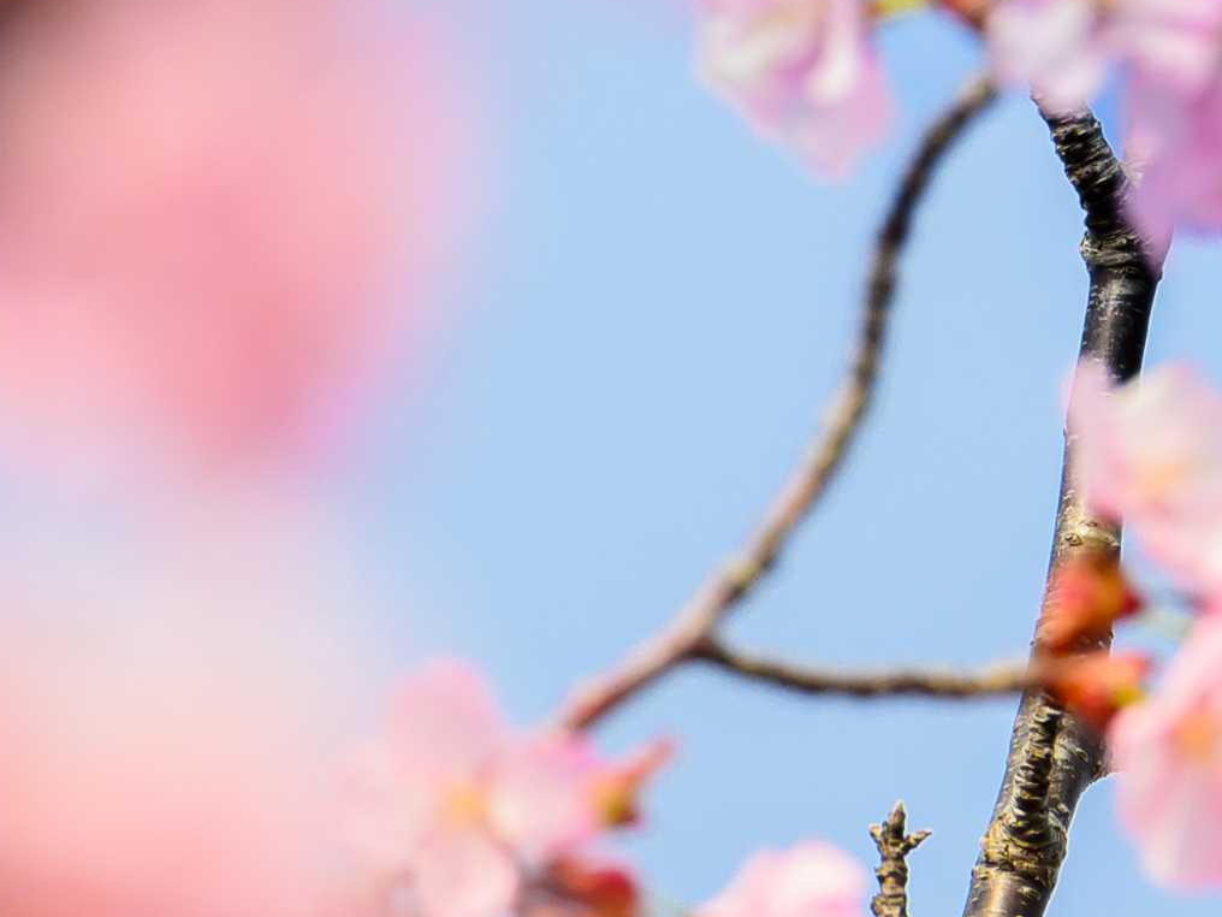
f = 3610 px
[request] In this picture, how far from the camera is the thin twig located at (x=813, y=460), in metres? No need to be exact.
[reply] 0.44 metres
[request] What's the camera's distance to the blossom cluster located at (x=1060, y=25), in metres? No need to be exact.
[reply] 0.45 metres
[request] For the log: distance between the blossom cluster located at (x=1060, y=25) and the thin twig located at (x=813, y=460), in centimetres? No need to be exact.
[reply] 6 centimetres
